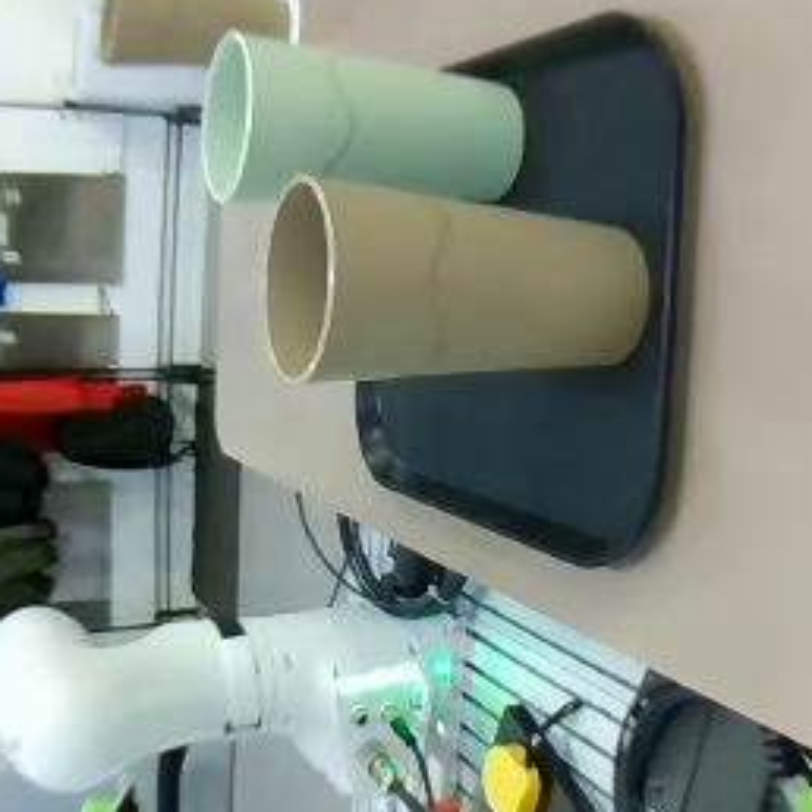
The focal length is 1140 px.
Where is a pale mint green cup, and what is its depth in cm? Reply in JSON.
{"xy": [287, 111], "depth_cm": 51.6}
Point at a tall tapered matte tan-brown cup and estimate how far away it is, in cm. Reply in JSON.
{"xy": [385, 281], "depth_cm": 43.4}
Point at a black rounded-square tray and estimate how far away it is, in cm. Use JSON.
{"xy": [546, 457], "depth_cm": 58.8}
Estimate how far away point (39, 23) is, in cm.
398.6
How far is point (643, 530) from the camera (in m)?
0.502
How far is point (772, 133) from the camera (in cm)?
42.7
